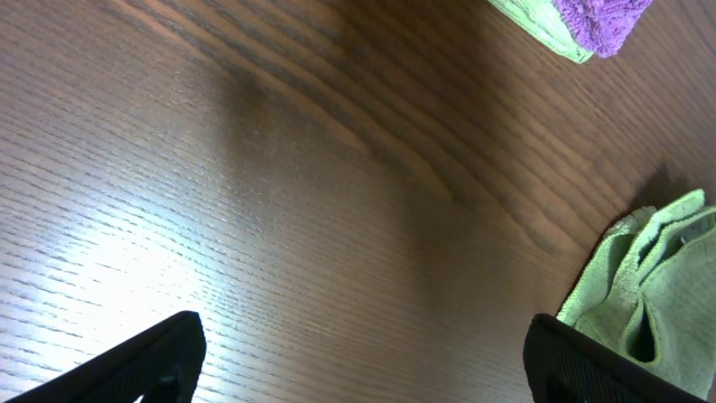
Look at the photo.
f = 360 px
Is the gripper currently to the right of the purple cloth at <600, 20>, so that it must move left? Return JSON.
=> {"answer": false}
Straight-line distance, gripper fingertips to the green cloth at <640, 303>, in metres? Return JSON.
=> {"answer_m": 0.275}
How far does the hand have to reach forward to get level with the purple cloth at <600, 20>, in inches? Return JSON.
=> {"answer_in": 5.3}
